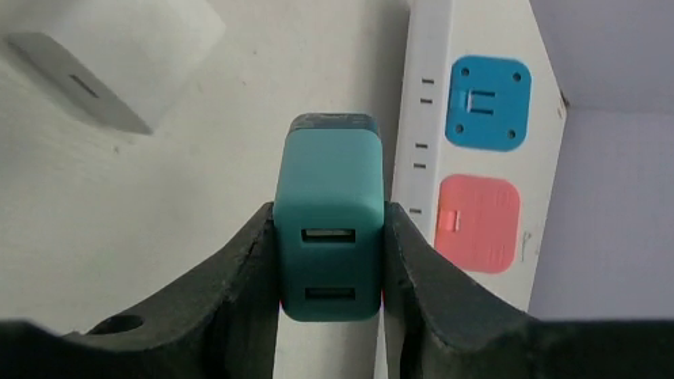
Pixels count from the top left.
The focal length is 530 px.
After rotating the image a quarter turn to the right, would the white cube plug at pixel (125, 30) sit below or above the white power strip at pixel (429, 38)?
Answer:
above
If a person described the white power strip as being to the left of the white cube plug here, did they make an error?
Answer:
yes
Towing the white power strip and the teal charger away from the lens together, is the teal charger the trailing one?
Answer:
yes
